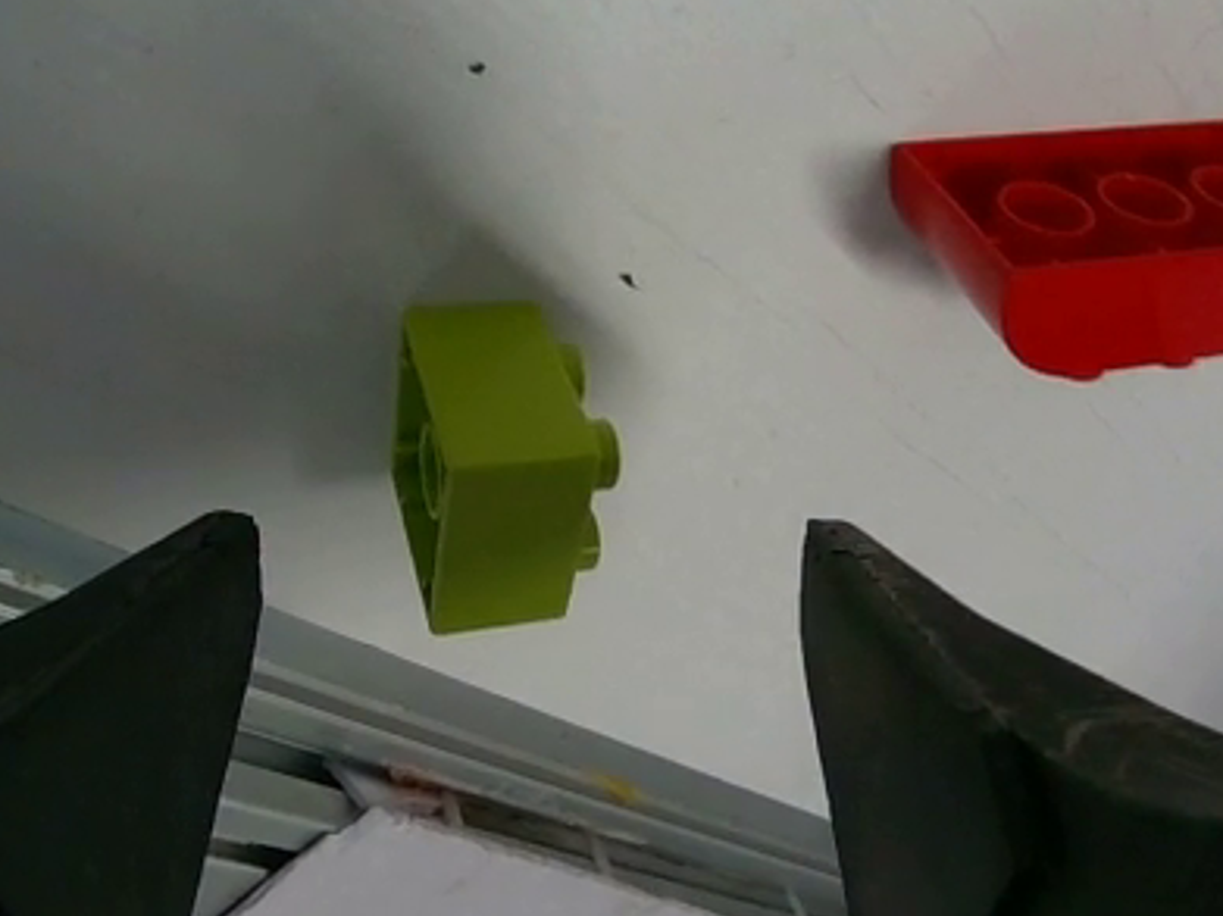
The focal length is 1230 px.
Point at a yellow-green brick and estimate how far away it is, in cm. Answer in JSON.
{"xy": [505, 464], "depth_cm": 14.8}
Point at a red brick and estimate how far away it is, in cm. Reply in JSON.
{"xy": [1146, 239], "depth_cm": 16.2}
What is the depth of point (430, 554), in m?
0.168
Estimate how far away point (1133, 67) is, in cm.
17.3
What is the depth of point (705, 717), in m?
0.261
